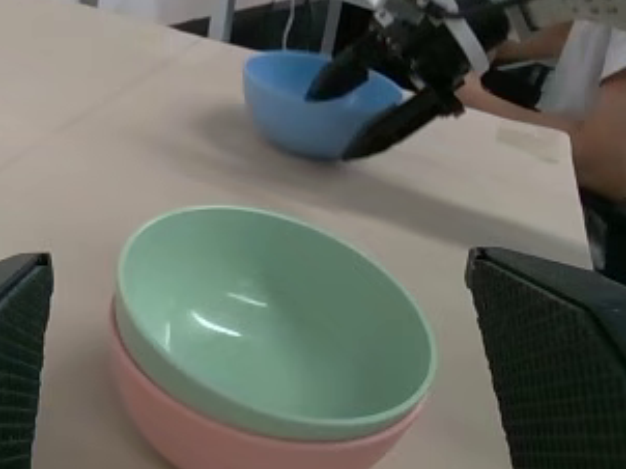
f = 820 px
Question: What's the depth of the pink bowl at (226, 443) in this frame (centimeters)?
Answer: around 28.5 cm

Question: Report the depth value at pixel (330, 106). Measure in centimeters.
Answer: around 58.4 cm

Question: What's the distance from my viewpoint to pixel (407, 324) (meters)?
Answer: around 0.347 m

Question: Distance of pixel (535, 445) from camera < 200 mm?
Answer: yep

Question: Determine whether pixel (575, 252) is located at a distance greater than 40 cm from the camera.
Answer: yep

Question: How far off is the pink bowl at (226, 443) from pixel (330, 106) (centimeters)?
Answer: around 34.3 cm

